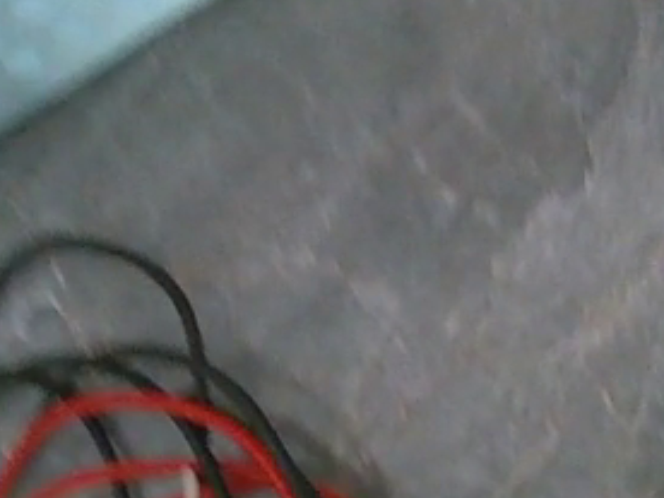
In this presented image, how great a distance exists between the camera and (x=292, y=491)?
187 millimetres

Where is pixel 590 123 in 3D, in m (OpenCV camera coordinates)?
(0.053, -0.026, 0.196)

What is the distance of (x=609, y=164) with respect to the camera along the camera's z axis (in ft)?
0.632

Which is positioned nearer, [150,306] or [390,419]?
[390,419]

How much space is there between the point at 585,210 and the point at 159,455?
0.109 metres

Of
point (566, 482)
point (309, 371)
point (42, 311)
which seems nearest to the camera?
point (566, 482)

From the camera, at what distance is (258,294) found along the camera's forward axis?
0.703ft

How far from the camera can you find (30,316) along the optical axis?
236 millimetres

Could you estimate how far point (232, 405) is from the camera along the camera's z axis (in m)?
0.210

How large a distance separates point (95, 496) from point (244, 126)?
9.5 cm

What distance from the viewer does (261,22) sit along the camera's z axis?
22.8 cm

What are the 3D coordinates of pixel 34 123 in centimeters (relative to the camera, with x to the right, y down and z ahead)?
(-7.9, -3.3, 24.6)

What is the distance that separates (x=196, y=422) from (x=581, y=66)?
0.368 ft

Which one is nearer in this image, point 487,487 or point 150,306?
point 487,487

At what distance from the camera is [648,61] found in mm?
194

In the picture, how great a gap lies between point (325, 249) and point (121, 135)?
64mm

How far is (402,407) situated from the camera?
0.198 m

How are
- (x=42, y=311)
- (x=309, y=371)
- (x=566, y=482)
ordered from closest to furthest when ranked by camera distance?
(x=566, y=482) < (x=309, y=371) < (x=42, y=311)

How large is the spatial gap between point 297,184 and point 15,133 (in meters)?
0.084

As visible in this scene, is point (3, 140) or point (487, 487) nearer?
point (487, 487)

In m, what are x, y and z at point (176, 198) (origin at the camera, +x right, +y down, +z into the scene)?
(-0.038, -0.012, 0.227)

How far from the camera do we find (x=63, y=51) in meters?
0.222
